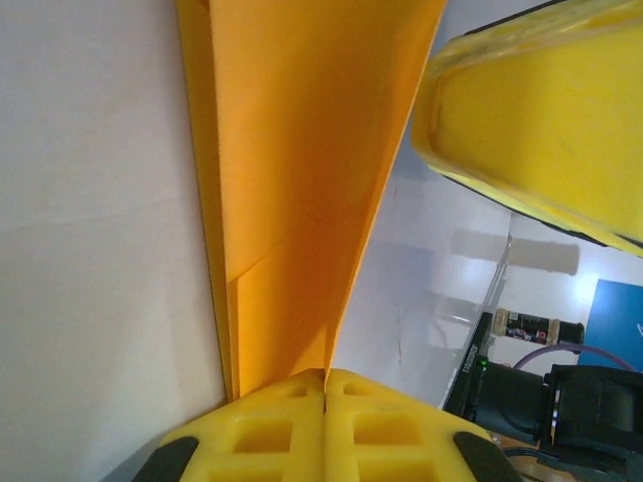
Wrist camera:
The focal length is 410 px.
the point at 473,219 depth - 297 mm
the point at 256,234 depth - 75 mm
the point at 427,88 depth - 74 mm
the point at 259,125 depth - 69 mm
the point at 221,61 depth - 60 mm
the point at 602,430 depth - 317 mm
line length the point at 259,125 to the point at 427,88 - 31 mm
